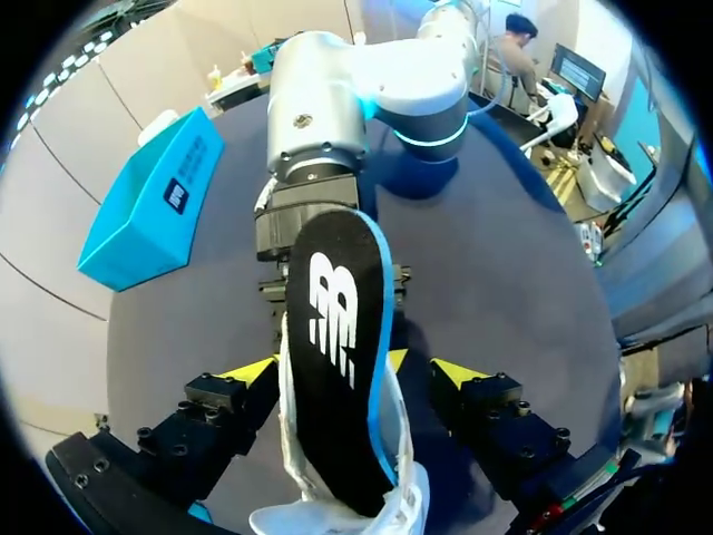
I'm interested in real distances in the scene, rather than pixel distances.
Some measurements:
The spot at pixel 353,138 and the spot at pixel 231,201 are 301mm apart.
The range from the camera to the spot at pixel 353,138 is 169mm.
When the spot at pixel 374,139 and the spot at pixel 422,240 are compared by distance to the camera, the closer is the spot at pixel 422,240.
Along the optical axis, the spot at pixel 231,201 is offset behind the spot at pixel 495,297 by 133mm.
